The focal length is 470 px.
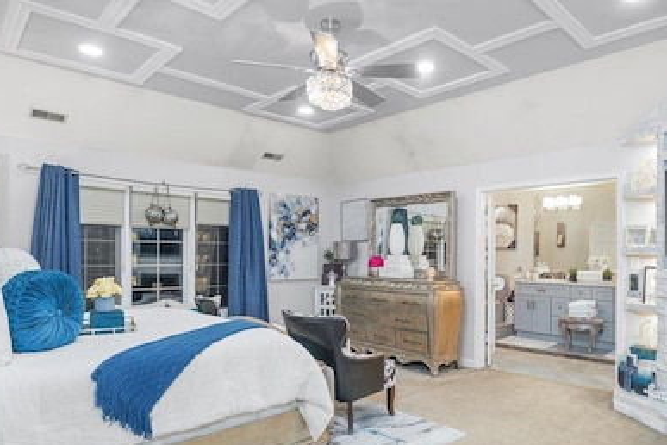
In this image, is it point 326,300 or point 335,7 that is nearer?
point 335,7

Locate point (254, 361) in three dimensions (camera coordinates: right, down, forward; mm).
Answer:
(-439, 821, 2865)

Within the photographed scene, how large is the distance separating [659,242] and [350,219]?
435 cm

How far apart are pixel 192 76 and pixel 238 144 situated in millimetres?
1573

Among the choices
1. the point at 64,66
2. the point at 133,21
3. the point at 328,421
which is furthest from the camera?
the point at 64,66

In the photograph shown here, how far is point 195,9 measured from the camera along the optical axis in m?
3.36

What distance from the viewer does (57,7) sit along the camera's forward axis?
11.6 ft

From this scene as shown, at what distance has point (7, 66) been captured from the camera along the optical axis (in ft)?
14.8

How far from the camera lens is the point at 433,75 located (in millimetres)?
4226

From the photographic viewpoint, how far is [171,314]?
4.06 m

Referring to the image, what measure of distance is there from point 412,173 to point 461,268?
145 centimetres

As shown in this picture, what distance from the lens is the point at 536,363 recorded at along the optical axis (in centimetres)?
534

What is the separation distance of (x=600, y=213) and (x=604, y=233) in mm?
367

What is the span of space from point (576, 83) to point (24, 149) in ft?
17.2

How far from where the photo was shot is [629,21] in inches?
117

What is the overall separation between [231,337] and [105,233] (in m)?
3.53

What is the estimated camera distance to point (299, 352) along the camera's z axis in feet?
9.95

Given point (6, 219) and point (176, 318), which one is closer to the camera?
point (176, 318)

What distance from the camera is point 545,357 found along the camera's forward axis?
5.59 meters

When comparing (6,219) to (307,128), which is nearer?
(6,219)

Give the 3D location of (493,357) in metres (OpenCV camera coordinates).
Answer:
(2.00, 1.69, 5.53)

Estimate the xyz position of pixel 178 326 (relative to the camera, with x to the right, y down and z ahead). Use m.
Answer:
(-1.03, 0.73, 3.47)

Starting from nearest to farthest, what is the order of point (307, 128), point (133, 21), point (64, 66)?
point (133, 21)
point (64, 66)
point (307, 128)
